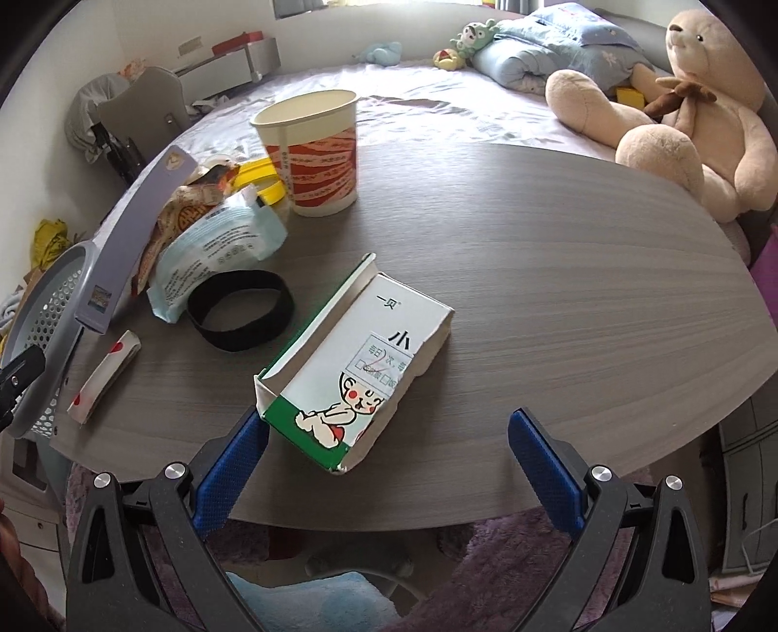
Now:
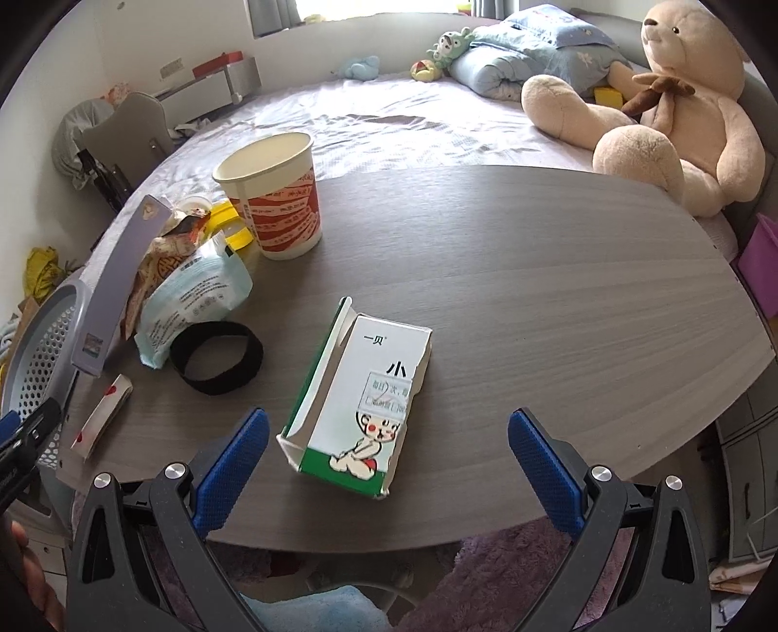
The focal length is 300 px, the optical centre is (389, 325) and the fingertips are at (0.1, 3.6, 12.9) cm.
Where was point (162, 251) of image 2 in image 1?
[187, 199]
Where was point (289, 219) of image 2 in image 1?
[329, 172]
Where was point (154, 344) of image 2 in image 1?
[169, 298]
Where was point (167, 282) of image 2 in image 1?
[190, 230]
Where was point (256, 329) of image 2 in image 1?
[288, 282]
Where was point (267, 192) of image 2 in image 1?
[310, 139]
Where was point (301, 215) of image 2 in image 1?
[341, 170]
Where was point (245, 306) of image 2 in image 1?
[276, 257]
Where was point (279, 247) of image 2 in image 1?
[314, 201]
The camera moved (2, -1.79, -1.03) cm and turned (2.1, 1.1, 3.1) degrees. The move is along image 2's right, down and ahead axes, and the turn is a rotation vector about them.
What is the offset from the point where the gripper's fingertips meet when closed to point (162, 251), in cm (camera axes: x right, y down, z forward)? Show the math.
Match in image 1: (187, 199)
Lens distortion: too large to triangulate
Depth ≈ 16.6 cm
Right of the camera ≈ -16.5 cm
Down from the camera ≈ -5.4 cm
Offset = (right, down, depth) - fingertips = (-16.5, -5.4, 16.6) - (0.1, 3.6, 12.9) = (-16.6, -9.0, 3.7) cm
Is that point where the fingertips would close? no
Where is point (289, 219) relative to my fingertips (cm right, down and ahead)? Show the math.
Match in image 1: (329, 172)
Lens distortion: too large to triangulate
Depth ≈ 18.3 cm
Right of the camera ≈ -6.7 cm
Down from the camera ≈ -7.1 cm
Offset = (right, down, depth) - fingertips = (-6.7, -7.1, 18.3) - (0.1, 3.6, 12.9) = (-6.8, -10.7, 5.4) cm
Is that point where the fingertips would close? no
